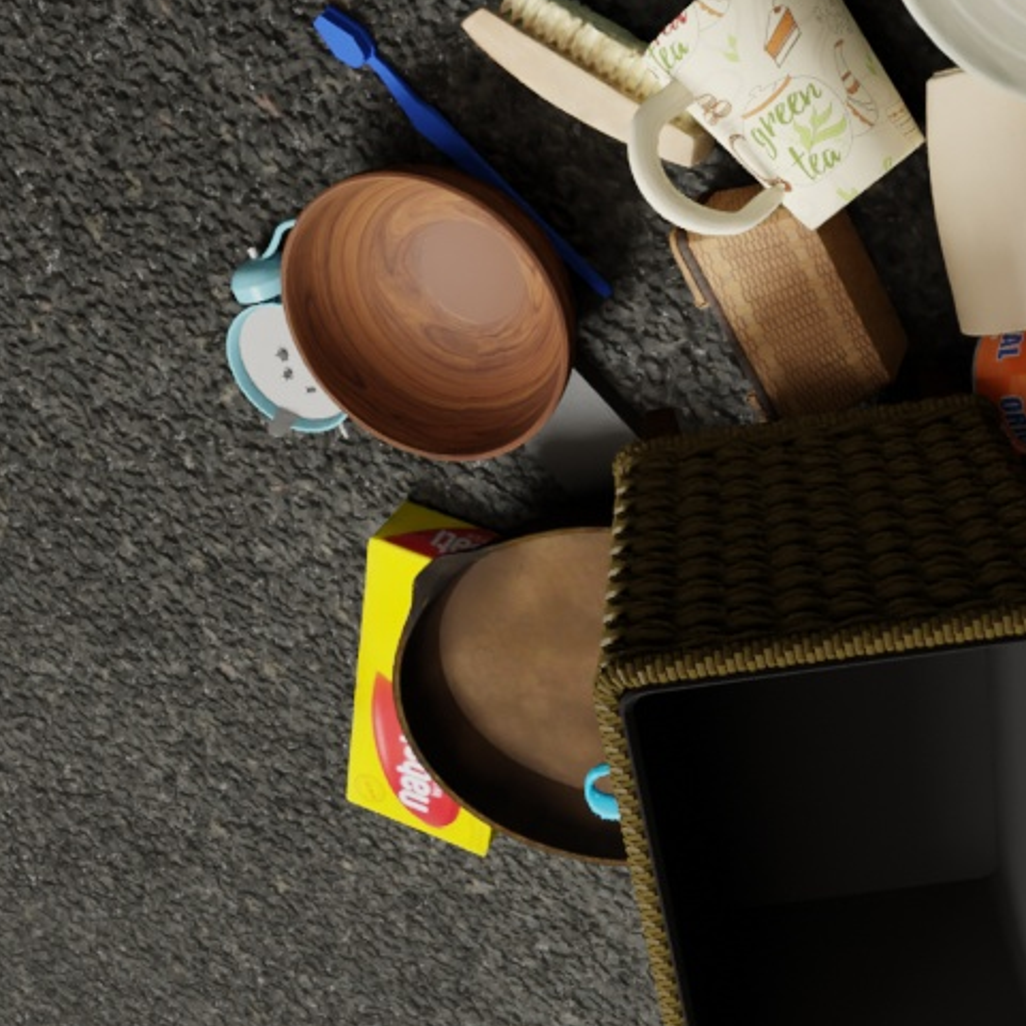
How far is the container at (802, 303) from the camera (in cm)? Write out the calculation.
Opposite edges: (759, 226), (852, 408)
Physical span ≈ 9.0 cm
Span in the image = √((852 − 759)² + (408 − 226)²) = 204 px
Focal length ≈ 1960 px
Distance from the camera = focal length × physical span / span in the image = 1960 × 9.0 / 204 = 86.5 cm
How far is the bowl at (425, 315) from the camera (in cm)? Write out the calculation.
Opposite edges: (433, 171), (433, 460)
Physical span ≈ 13.7 cm
Span in the image = 460 − 171 = 289 px
Distance from the camera = focal length × physical span / span in the image = 1960 × 13.7 / 289 = 92.9 cm
